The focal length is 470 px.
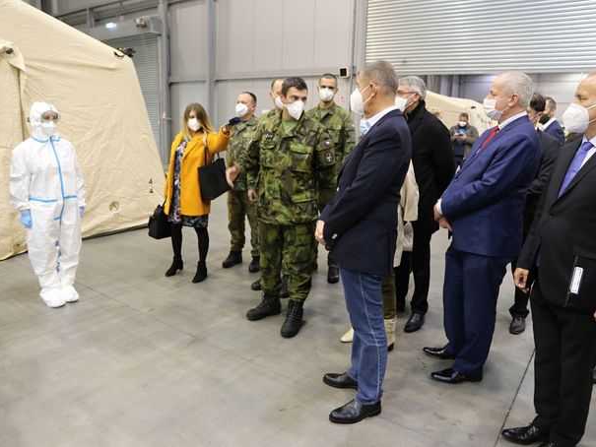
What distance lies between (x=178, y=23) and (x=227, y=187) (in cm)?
898

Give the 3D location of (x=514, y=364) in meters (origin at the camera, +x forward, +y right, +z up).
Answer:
(2.88, 1.32, -0.86)

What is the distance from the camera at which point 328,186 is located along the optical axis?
368 cm

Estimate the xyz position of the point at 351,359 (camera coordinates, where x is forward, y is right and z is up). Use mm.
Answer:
(2663, 302, -777)

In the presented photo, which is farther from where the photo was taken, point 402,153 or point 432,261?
point 432,261

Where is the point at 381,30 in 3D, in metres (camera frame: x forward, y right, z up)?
(8.44, 1.51, 3.49)

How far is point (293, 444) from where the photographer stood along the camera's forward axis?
2.08m

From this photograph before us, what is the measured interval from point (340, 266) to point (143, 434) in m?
1.18

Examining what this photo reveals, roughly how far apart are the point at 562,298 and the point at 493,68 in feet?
21.7

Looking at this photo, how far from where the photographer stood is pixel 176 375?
2613mm

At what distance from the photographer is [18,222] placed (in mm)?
4600

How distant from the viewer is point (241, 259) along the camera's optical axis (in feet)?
15.4

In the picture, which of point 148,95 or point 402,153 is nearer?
point 402,153

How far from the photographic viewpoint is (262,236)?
3278mm

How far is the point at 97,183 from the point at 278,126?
317 cm

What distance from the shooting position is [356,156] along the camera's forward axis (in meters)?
2.08

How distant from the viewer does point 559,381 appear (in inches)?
78.6

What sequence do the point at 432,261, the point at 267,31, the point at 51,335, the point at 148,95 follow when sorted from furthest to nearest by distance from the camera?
the point at 148,95
the point at 267,31
the point at 432,261
the point at 51,335

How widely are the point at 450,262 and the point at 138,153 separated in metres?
4.38

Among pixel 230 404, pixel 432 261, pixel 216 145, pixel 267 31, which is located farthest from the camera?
pixel 267 31

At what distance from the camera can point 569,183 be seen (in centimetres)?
183

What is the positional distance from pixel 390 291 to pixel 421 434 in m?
0.91

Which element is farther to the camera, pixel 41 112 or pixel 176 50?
pixel 176 50
